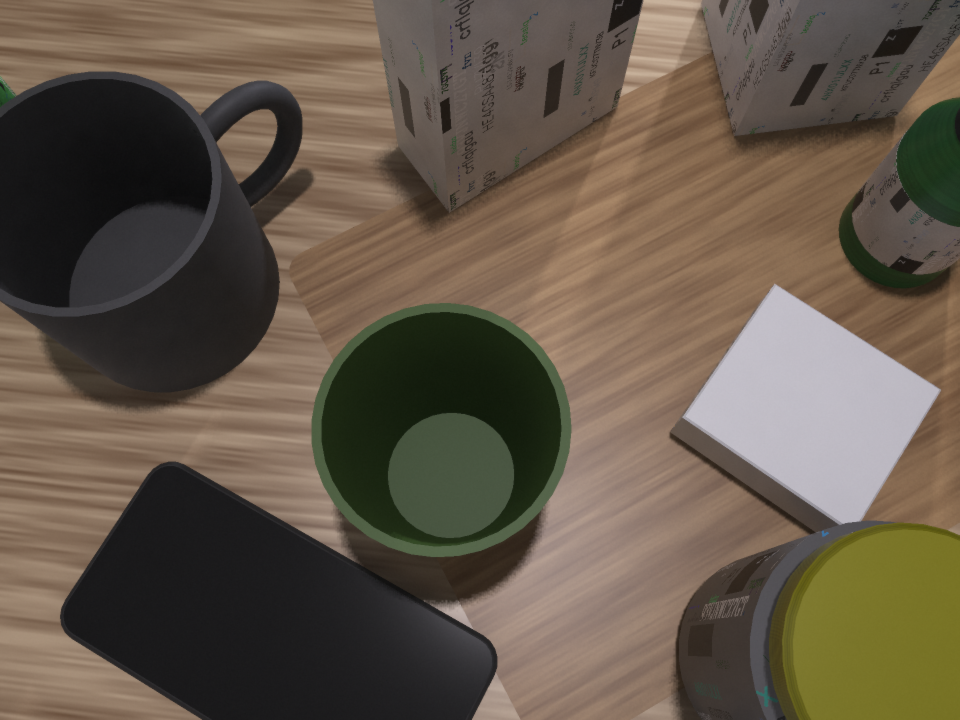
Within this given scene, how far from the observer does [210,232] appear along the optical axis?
0.293 meters

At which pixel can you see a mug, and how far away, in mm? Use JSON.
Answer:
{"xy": [130, 216], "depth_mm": 385}

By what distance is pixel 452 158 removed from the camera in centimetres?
34.9

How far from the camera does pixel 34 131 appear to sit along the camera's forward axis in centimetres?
31.9

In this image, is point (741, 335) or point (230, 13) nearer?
point (741, 335)

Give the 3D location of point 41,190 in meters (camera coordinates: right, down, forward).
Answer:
(-0.162, -0.063, 0.340)

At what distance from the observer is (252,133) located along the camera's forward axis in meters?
0.401

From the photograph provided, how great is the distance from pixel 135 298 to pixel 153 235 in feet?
0.353

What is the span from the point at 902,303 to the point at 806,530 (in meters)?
0.104

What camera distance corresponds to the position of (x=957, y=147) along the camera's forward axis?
0.306m

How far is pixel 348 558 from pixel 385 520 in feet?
0.159

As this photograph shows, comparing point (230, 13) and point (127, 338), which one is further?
point (230, 13)

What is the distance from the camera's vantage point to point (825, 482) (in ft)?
1.077

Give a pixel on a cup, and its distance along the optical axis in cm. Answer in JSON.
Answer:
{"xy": [441, 430], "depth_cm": 35.7}

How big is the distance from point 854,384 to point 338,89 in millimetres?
249

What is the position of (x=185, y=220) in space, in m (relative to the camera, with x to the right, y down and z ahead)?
(-0.123, -0.058, 0.384)

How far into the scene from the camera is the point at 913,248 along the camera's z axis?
346 millimetres

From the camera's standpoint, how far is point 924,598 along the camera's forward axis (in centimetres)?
22.5

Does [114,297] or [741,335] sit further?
[114,297]
